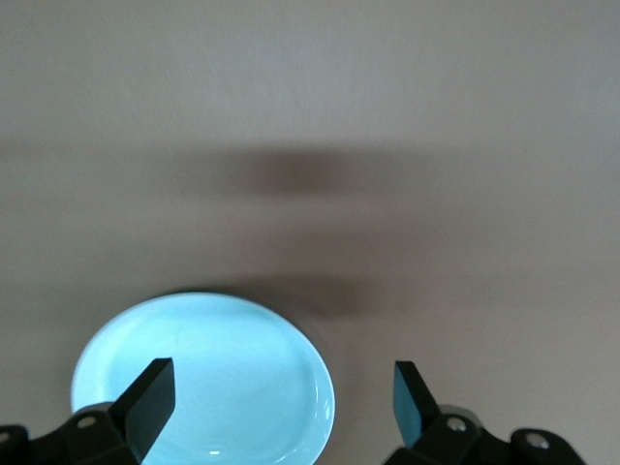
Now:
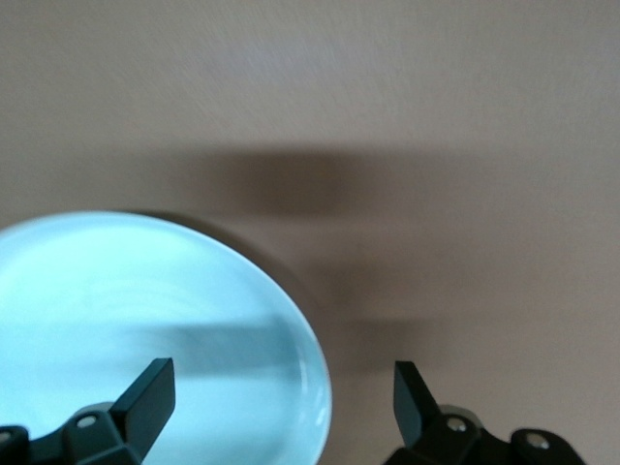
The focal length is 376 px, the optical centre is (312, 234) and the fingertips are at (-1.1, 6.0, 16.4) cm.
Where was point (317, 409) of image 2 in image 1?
[327, 407]
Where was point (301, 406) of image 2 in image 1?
[317, 406]
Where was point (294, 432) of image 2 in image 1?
[310, 424]
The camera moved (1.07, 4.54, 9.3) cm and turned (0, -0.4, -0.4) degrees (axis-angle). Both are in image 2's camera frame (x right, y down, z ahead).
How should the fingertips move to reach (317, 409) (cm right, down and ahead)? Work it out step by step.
Match in image 1: (327, 407)
Lens distortion: small, but the point shifts too little to triangulate reliably
Depth by eye ≈ 18.6 cm
Right of the camera = (x − centre x) × depth ÷ focal length = (317 − 312) × 18.6 ÷ 376 = 0.2 cm
Down from the camera = (y − centre y) × depth ÷ focal length = (409 − 234) × 18.6 ÷ 376 = 8.7 cm
From the fingertips = (right, down, depth) − fingertips = (0.2, 8.7, 18.6) − (-1.1, 6.0, 16.4) = (1.3, 2.7, 2.2) cm
Between the fingers? no
